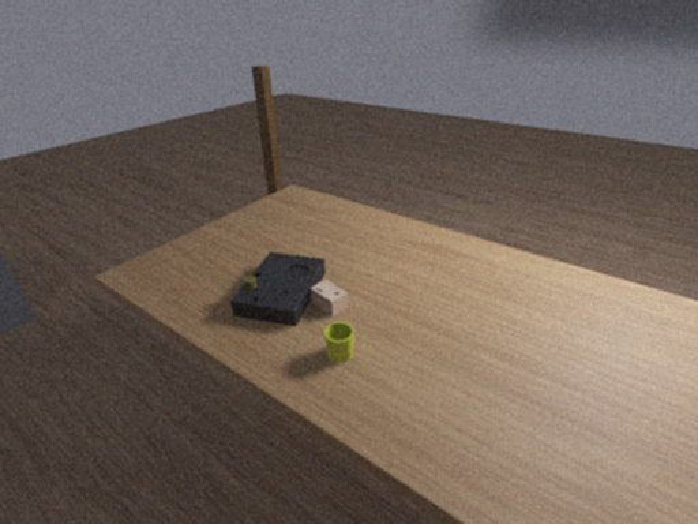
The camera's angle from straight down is 57 degrees.
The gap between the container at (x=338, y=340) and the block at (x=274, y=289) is 8.9 centimeters.
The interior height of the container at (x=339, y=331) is 5.0 centimeters.
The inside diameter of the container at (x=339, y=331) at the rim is 4.5 centimeters.
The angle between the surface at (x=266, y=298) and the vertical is 89 degrees.
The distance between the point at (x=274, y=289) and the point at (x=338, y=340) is 18.3 centimeters.
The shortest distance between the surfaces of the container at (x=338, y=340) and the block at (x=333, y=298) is 7.8 centimeters.
